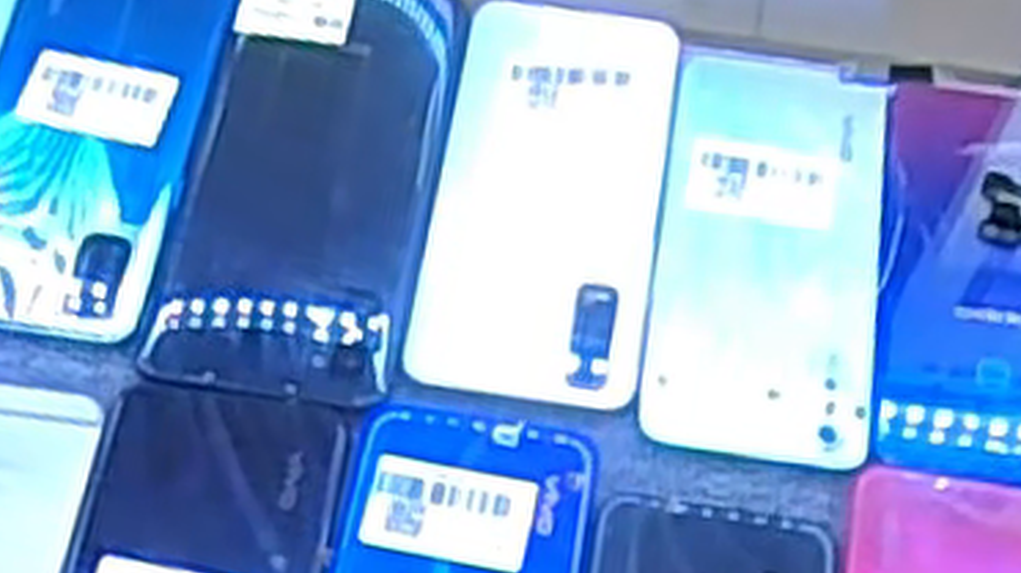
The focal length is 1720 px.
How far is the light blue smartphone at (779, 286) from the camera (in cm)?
58.3
